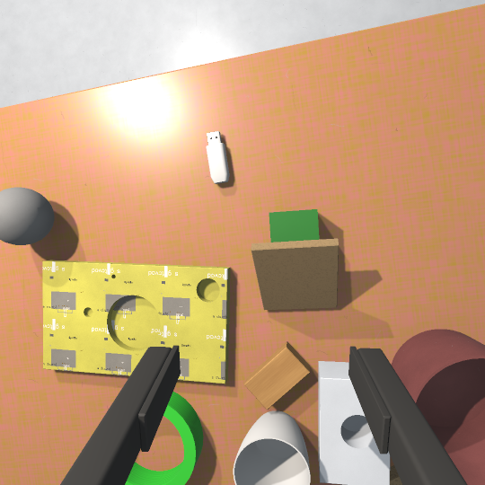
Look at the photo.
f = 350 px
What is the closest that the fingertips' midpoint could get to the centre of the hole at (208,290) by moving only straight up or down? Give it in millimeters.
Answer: 73 millimetres
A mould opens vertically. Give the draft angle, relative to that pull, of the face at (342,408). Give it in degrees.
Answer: 90°
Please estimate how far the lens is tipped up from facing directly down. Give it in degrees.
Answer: 11°
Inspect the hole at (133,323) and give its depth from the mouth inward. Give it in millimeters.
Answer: 8 millimetres
